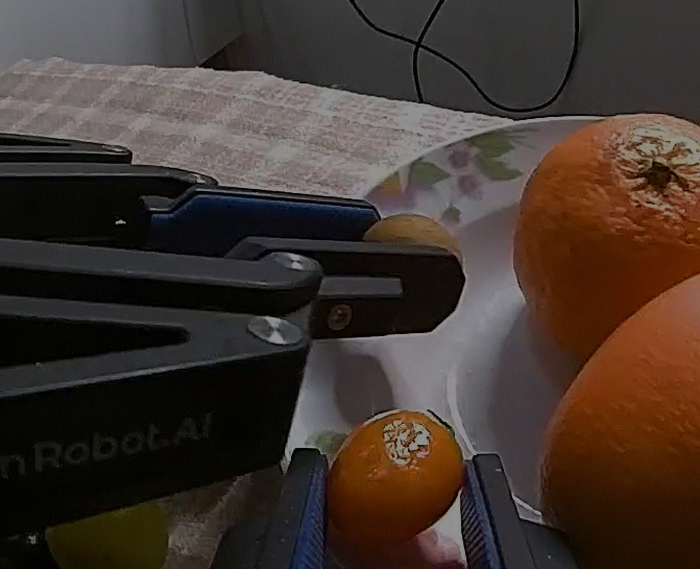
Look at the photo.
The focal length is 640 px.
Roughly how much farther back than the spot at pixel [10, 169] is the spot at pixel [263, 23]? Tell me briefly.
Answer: Close to 55.1 cm.
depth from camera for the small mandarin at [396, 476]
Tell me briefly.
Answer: 11.0 cm or so.
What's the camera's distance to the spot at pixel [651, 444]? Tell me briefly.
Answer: Roughly 8.8 cm.
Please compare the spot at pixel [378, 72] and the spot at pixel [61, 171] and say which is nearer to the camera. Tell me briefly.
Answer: The spot at pixel [61, 171], it seems.
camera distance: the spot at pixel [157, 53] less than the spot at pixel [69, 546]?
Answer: No
